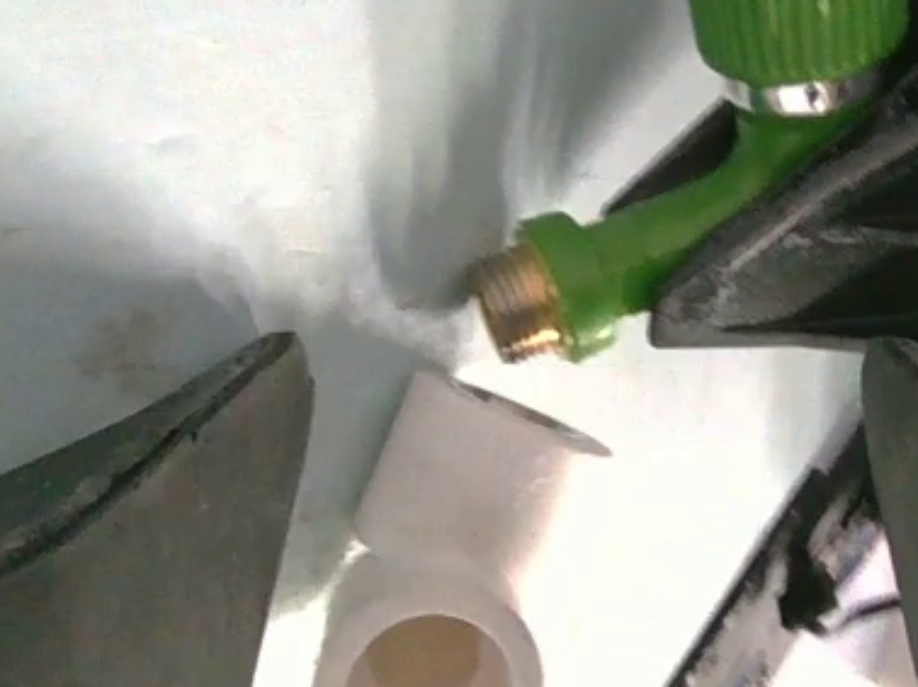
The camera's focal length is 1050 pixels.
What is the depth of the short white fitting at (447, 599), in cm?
16.7
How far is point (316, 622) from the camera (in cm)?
18.5
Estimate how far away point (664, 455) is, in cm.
31.1
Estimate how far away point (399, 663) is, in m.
0.167
